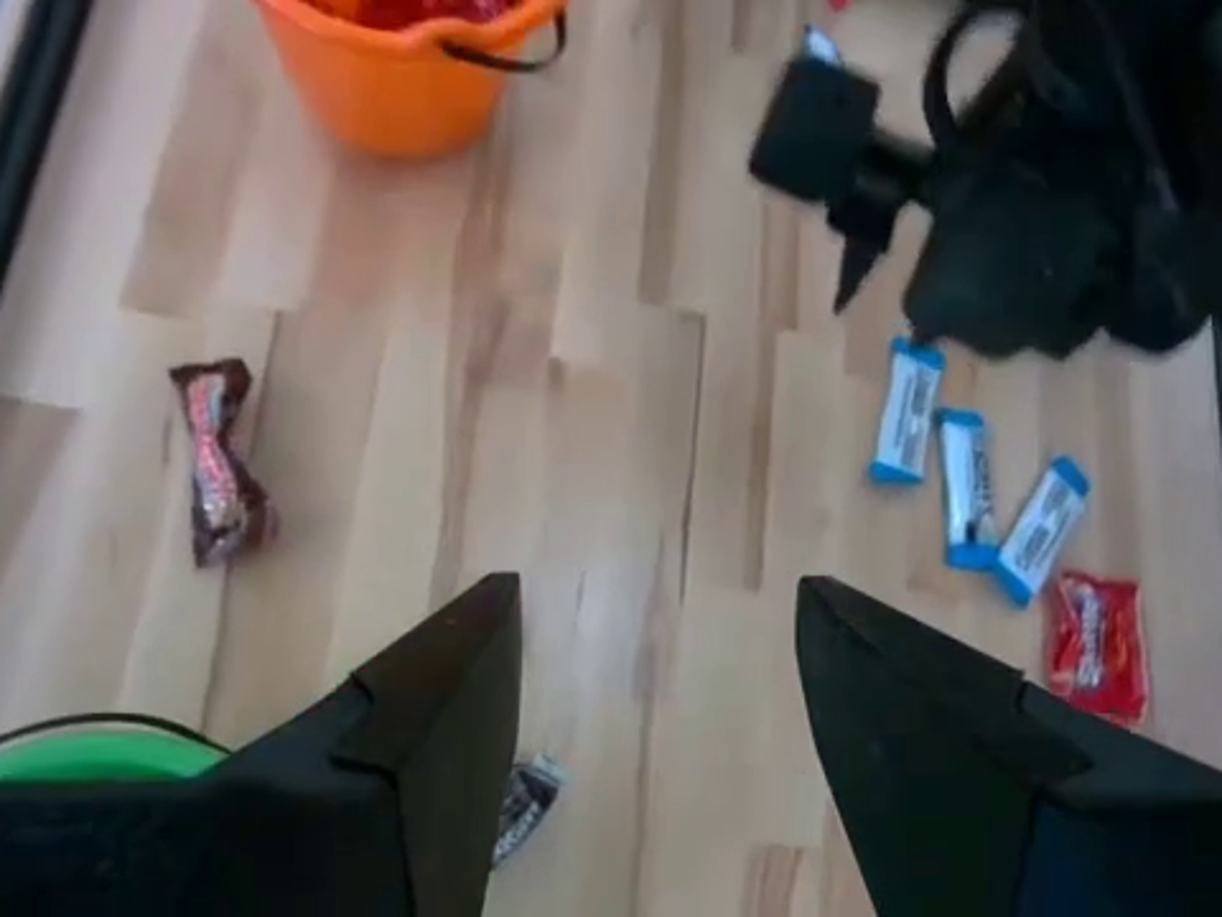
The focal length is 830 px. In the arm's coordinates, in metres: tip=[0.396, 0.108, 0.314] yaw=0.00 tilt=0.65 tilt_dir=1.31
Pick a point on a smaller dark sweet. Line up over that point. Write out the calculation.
Smaller dark sweet: at (523, 813)
Where the gripper would land: (493, 674)
Offset right in the image ≈ 0.014 m
Offset up in the image ≈ -0.063 m
Image right, in the arm's axes = (cos(yaw), sin(yaw)) = (cos(0.00), sin(0.00)) = (1.000, 0.000)
Image up, in the arm's axes = (-sin(yaw), cos(yaw)) = (0.000, 1.000)
Move = offset right × image right + offset up × image up = 0.014 × (1.000, 0.000) + (-0.063) × (0.000, 1.000) = (0.014, -0.063) m
Goal = tip + move = (0.396, 0.108) + (0.014, -0.063) = (0.410, 0.045) m
Length of the move = √(0.014² + (-0.063)²) = 0.065 m
Already lined up (within 0.02 m)? 0.065 ≥ 0.02, so no
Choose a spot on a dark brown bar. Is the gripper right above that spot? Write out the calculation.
Dark brown bar: at (217, 492)
Where the gripper would land: (493, 674)
Offset right in the image ≈ -0.130 m
Offset up in the image ≈ 0.080 m
Image right, in the arm's axes = (cos(yaw), sin(yaw)) = (cos(0.00), sin(0.00)) = (1.000, 0.000)
Image up, in the arm's axes = (-sin(yaw), cos(yaw)) = (0.000, 1.000)
Move = offset right × image right + offset up × image up = -0.130 × (1.000, 0.000) + 0.080 × (0.000, 1.000) = (-0.130, 0.080) m
Goal = tip + move = (0.396, 0.108) + (-0.130, 0.080) = (0.266, 0.188) m
Length of the move = √((-0.130)² + 0.080²) = 0.153 m
Lined up (within 0.02 m)? 0.153 ≥ 0.02, so no
